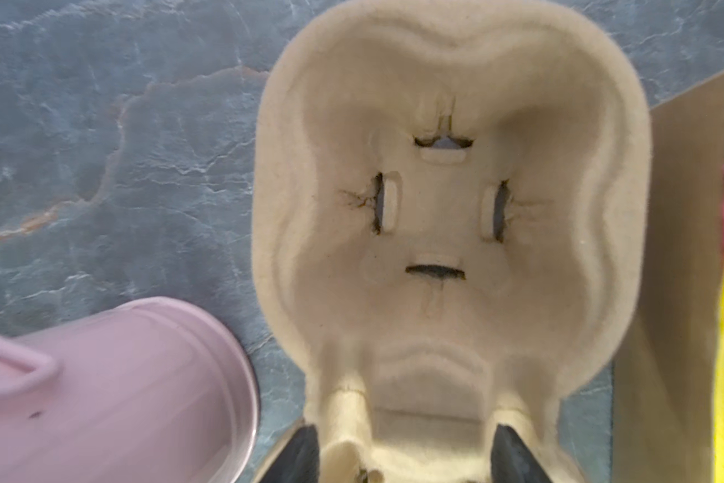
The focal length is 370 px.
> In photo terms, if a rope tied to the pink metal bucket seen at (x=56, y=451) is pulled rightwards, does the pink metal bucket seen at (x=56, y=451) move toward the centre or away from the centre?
toward the centre
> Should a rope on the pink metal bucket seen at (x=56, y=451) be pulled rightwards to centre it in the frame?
yes
